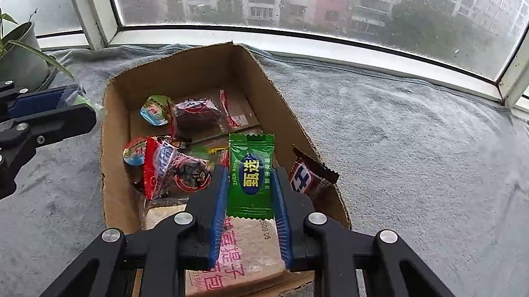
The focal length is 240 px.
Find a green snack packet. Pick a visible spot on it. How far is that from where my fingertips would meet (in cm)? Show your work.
Where the fingertips would meet: at (249, 179), depth ≈ 12.9 cm
Green snack packet: at (250, 150), depth ≈ 12.9 cm
Forward = object depth − fingertip depth = 12.9 − 12.9 = 0.0 cm
Right of the fingertips ≈ 0.1 cm
Down from the fingertips ≈ -1.6 cm
Straight-line distance = √(forward² + right² + down²) = √(0.0² + 0.1² + (-1.6)²) = 1.6 cm
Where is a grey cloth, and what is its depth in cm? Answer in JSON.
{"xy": [439, 166], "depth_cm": 22.9}
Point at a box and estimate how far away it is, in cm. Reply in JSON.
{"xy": [186, 74], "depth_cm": 28.5}
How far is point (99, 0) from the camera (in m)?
0.323
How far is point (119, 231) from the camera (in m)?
0.066
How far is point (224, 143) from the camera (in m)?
0.256
